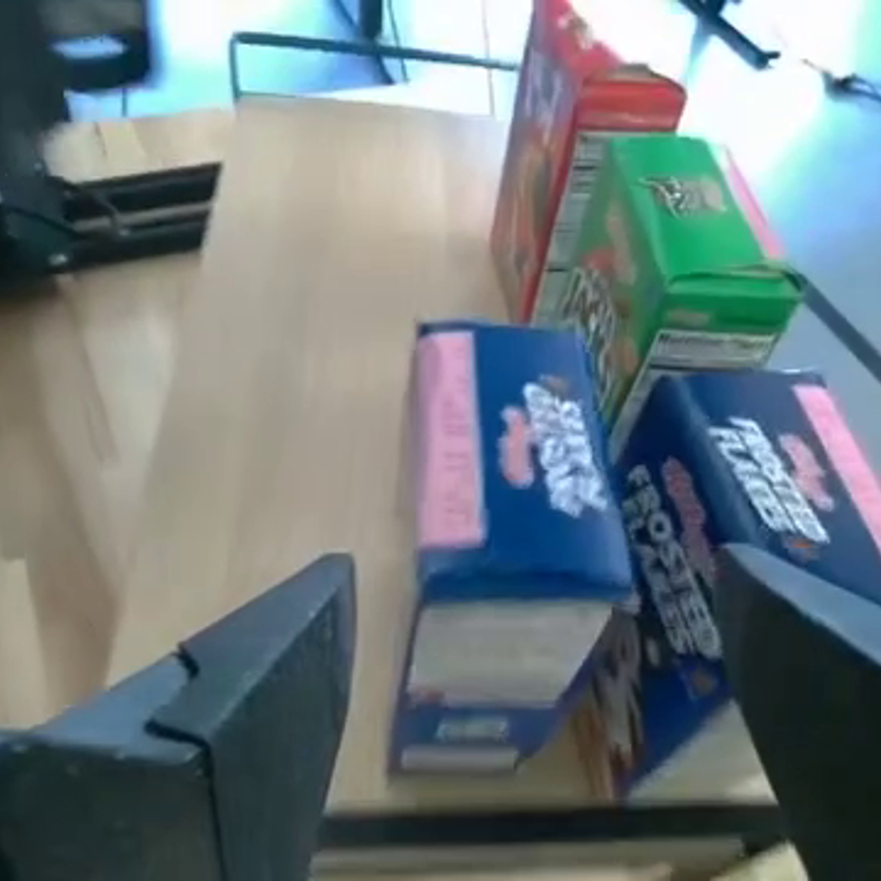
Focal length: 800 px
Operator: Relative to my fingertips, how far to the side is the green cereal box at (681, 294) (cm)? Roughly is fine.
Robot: Right by 4 cm.
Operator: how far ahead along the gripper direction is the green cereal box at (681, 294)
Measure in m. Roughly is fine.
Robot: 0.11 m.
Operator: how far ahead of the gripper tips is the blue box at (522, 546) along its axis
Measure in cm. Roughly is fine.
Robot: 4 cm.
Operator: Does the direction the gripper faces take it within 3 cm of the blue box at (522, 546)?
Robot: Yes.
